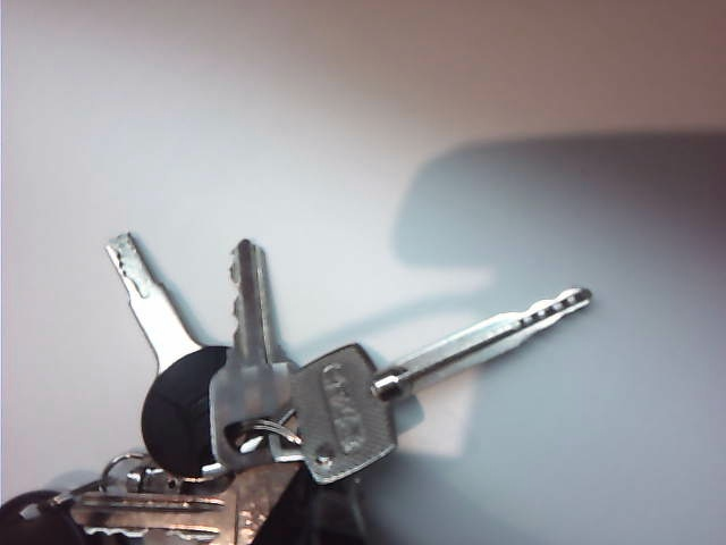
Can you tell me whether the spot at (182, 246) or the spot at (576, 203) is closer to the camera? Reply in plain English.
Of the two, the spot at (182, 246) and the spot at (576, 203), the one nearest the camera is the spot at (576, 203).

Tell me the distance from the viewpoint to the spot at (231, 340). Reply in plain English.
The camera sees the spot at (231, 340) at a depth of 5in.

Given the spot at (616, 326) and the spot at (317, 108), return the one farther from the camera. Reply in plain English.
Between the spot at (616, 326) and the spot at (317, 108), the greater distance from the camera belongs to the spot at (317, 108).

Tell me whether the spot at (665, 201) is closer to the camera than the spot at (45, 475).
Yep

